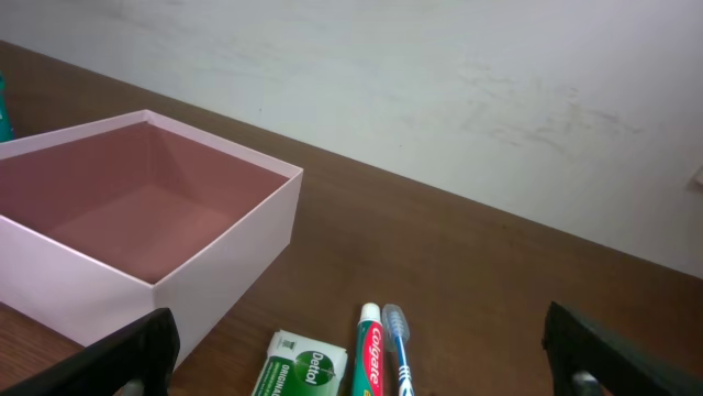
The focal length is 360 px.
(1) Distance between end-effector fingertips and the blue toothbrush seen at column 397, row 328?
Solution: 221mm
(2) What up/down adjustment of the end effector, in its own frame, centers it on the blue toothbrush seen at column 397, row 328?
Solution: 153mm down
